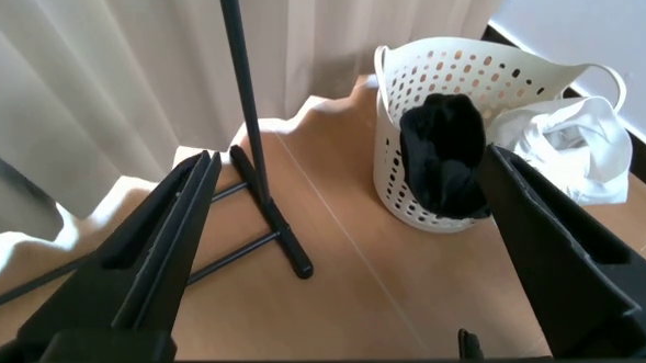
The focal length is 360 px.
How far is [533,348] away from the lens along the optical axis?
0.77m

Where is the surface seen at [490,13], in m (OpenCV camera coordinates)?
(0.548, -0.549, 1.160)

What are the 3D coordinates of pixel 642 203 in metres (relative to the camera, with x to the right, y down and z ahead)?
(0.876, 0.060, 0.981)

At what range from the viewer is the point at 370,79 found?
1.16 meters

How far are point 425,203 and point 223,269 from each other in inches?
19.37

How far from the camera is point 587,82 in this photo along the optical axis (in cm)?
103.5

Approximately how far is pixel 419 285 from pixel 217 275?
46.4cm

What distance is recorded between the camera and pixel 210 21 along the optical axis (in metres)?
0.68

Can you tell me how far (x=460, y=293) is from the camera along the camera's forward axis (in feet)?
2.71

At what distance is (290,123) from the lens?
3.515 feet

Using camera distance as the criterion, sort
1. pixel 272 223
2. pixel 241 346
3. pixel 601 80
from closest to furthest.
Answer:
pixel 241 346 → pixel 272 223 → pixel 601 80

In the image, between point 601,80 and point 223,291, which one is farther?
point 601,80

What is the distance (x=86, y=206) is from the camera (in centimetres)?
82.6

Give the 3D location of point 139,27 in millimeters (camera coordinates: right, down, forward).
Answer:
(-334, -281, 646)

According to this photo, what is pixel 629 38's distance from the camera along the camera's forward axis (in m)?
0.91

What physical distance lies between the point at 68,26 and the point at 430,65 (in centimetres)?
71.9

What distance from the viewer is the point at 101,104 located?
2.125 ft

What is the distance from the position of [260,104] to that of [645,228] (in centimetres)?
106.9

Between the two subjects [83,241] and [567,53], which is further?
[567,53]

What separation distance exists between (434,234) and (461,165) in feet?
1.11

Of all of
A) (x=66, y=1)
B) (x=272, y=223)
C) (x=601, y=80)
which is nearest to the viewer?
(x=66, y=1)

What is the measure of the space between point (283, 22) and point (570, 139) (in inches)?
24.09
